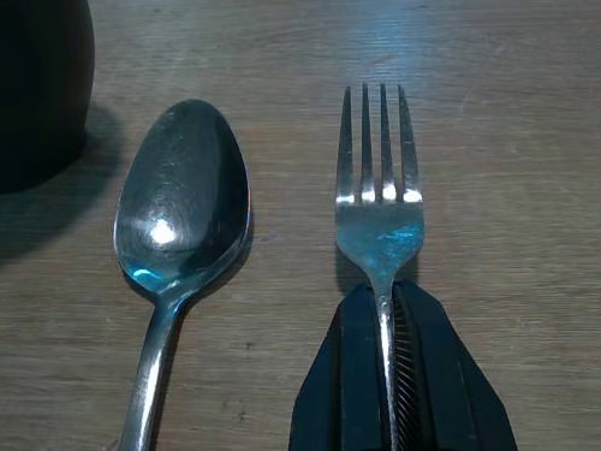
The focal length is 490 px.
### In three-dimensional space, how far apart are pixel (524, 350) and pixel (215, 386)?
7.3 cm

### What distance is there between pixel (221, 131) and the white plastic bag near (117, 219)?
can't see any white plastic bag

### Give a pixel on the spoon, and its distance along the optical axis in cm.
(178, 223), 12.8 cm

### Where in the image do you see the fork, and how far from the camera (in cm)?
(380, 231), 11.2 cm

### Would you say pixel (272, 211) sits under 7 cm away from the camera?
no

